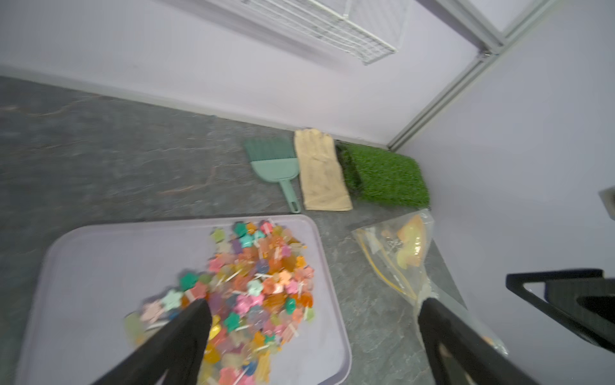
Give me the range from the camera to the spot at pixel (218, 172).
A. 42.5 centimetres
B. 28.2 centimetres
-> A
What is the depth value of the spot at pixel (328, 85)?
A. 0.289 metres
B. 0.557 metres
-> B
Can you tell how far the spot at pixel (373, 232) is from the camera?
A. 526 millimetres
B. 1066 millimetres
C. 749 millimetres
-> A
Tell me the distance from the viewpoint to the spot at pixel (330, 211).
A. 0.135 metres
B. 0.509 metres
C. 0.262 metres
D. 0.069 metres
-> B
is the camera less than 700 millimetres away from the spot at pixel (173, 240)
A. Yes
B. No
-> A
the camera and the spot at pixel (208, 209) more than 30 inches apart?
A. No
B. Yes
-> A
